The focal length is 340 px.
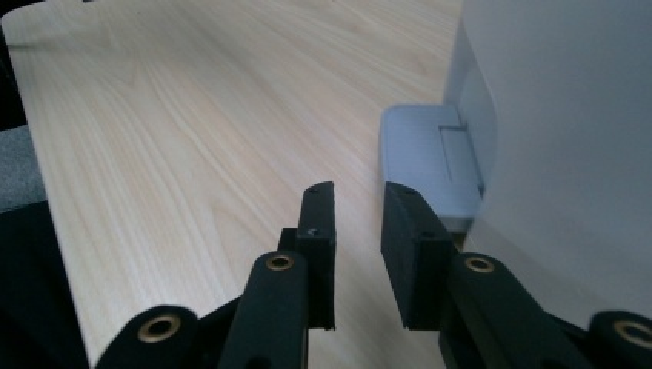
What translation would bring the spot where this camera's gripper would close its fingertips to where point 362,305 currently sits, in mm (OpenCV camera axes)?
(6, 42, 23)

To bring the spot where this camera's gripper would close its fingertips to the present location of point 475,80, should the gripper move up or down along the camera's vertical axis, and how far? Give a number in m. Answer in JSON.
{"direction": "up", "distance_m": 0.052}

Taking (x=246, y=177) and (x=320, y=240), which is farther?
(x=246, y=177)

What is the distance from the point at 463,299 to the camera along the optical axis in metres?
0.06

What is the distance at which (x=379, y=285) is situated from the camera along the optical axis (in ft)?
0.46

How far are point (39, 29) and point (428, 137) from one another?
36.2 centimetres

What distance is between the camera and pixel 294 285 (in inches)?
2.44

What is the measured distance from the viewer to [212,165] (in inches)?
7.38

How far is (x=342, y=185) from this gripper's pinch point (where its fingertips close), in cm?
6.3

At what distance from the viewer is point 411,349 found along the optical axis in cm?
12.4

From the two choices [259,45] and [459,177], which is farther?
[259,45]

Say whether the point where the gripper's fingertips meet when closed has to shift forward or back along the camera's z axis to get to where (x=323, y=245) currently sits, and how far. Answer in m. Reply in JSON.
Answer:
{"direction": "back", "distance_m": 0.039}

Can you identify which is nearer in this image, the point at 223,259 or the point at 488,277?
the point at 488,277

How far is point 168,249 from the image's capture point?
0.15 m

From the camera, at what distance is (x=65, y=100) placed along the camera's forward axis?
0.23 m

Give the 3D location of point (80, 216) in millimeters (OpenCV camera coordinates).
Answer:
(-124, 16, 168)

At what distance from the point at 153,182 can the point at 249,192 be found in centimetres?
5.5

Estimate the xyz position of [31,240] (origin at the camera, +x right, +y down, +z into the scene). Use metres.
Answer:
(-0.216, 0.041, 0.244)

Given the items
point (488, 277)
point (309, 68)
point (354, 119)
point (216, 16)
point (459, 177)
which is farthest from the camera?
point (216, 16)

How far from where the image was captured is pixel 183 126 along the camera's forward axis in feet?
0.69

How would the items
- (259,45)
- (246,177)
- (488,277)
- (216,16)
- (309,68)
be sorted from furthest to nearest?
(216,16) → (259,45) → (309,68) → (246,177) → (488,277)

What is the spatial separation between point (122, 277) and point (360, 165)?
12.6 centimetres

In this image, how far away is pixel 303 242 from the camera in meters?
0.07

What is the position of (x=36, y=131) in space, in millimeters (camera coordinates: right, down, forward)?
(-184, -34, 211)

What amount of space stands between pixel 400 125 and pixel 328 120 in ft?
0.20

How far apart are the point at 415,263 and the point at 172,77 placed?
237 millimetres

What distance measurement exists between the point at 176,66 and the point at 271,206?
15.8 centimetres
